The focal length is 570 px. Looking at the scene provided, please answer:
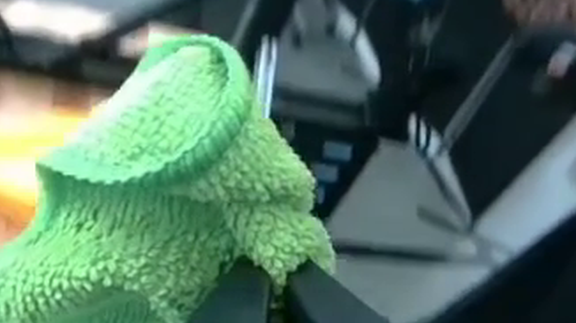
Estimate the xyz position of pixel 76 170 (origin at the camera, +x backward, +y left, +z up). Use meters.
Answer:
(-0.095, 0.036, -0.001)

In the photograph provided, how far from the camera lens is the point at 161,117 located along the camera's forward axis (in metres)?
0.096

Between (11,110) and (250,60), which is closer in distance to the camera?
(11,110)

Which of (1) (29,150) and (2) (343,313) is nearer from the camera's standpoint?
(2) (343,313)

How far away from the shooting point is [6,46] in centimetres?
63.5

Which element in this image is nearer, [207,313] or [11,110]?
[207,313]

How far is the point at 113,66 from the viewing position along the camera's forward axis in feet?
2.297

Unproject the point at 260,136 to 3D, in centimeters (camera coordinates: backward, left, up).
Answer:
(-9.7, 0.5, 0.4)

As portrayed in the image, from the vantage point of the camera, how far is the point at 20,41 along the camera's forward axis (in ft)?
2.147

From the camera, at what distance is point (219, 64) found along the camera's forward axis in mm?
99

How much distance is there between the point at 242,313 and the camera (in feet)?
0.255

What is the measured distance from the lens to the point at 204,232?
9.7 cm

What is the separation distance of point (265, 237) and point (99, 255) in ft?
0.095

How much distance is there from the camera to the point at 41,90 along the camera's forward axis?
63.8 centimetres

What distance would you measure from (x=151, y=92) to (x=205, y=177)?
0.018m

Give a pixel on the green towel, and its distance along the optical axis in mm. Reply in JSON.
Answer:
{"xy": [182, 246], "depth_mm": 96}

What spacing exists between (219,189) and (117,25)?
1.990ft

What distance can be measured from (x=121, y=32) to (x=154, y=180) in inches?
23.79
